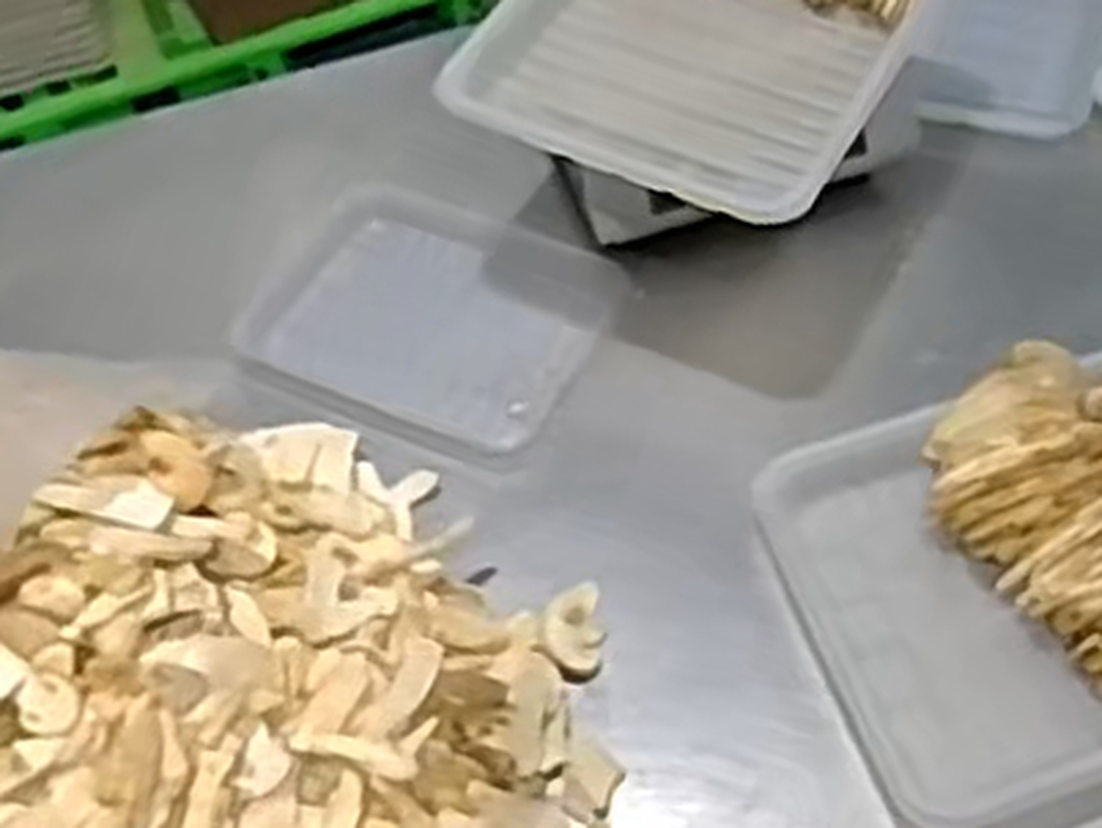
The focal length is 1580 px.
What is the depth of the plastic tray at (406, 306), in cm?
85.3
